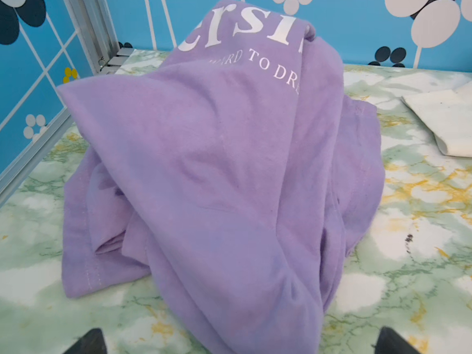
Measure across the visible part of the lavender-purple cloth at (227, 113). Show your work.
True span ≈ 20.3 cm
Edges: (170, 308), (259, 9)
Apparent span = √((259 − 170)² + (308 − 9)²) = 312 px
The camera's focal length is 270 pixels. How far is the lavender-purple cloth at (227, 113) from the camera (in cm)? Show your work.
Distance from the camera = focal length × true span ÷ apparent span = 270 × 20.3 ÷ 312 = 17.6 cm
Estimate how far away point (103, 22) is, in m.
0.417
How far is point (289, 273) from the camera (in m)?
0.145
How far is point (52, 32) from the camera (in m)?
0.360
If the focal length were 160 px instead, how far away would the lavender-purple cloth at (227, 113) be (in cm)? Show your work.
Distance from the camera = focal length × true span ÷ apparent span = 160 × 20.3 ÷ 312 = 10.4 cm
